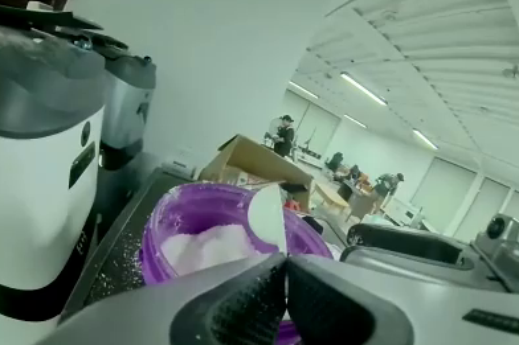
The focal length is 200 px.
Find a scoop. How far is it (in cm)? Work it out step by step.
Pixel: (265, 216)
Edge pixels: (264, 186), (268, 243)
Size in the image = sqrt((268 - 264)**2 + (243 - 186)**2) = 57 px
Real size ~ 4.2 cm
Depth = focal length * real size / size in the image = 200 * 4.2 / 57 = 14.7 cm
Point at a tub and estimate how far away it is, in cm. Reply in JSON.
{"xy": [180, 225], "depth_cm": 19.5}
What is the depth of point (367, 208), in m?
3.756
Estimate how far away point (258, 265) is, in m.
0.097
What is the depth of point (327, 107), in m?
5.194
